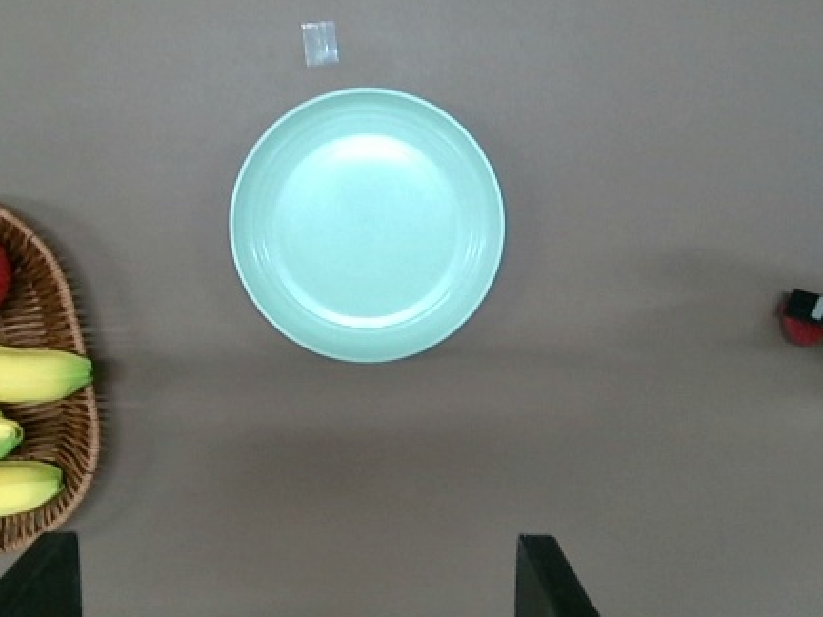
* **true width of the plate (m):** 0.198
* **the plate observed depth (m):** 0.551
